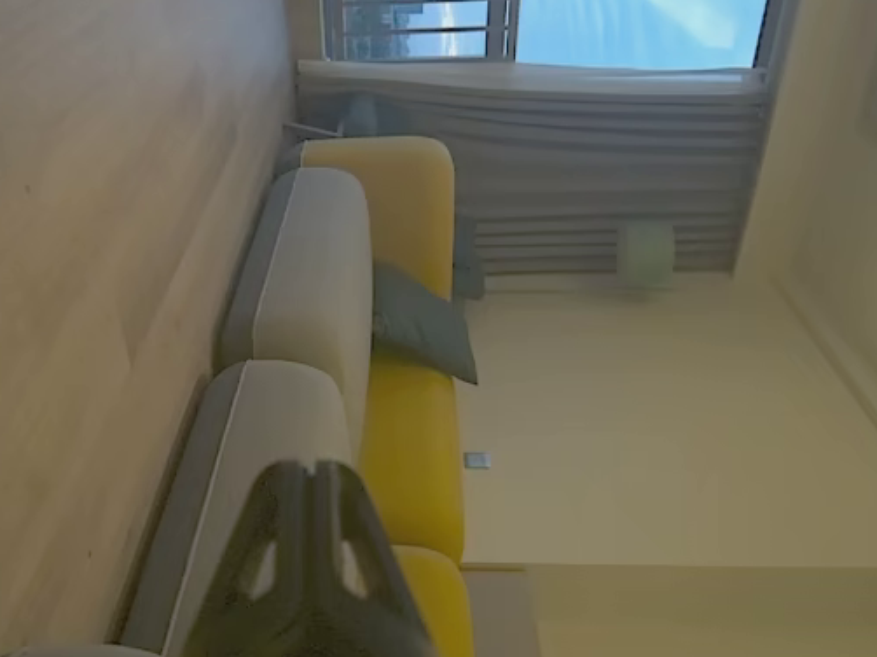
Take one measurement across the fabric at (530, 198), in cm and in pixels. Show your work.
True size ~ 92.4 cm
Opposite edges: (528, 271), (534, 66)
Size in pixels = sqrt((534 - 528)**2 + (271 - 66)**2) = 205 px
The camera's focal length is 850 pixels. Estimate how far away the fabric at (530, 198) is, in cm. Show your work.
Distance = focal length * true size / size in pixels = 850 * 92.4 / 205 = 383.1 cm
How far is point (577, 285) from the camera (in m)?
4.12
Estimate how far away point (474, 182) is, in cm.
388.7
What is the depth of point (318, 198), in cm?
275.9
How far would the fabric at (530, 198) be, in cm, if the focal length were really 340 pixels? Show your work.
Distance = focal length * true size / size in pixels = 340 * 92.4 / 205 = 153.2 cm
